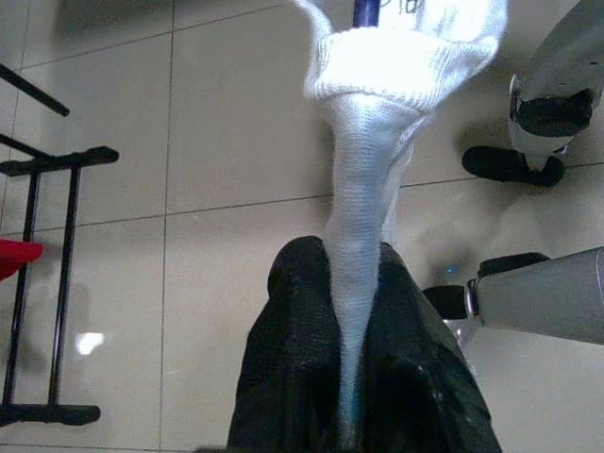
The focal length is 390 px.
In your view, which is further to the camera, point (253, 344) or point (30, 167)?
point (30, 167)

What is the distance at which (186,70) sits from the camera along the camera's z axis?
1013mm

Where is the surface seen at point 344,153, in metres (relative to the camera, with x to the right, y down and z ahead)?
(0.006, -0.012, 0.061)

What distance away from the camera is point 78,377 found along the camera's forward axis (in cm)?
92.7

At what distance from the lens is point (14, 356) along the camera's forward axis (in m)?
0.99

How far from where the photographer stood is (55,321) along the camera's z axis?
3.203 ft

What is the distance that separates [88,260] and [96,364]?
0.26m

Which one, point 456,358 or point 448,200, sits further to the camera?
point 448,200

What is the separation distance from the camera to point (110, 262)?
3.166 feet

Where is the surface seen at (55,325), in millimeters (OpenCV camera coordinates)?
(-632, 243, 974)

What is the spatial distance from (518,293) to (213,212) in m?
0.69

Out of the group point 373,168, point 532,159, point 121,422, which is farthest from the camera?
point 121,422

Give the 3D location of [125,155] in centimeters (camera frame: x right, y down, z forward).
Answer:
(-47.4, -19.8, 102.0)

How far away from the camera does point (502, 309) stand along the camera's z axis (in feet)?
1.40

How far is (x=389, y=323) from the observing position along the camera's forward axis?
0.200ft

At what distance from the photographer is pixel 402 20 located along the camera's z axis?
8.6 centimetres

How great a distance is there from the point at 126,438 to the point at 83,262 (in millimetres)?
438

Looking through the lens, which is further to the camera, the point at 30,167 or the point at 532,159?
the point at 30,167

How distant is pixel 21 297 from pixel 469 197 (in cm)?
114.1

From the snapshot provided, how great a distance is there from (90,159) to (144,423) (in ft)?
2.25

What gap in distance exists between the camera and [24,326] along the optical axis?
3.287 ft

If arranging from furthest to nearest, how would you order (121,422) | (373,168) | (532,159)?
(121,422) > (532,159) > (373,168)

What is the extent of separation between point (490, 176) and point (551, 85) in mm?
339
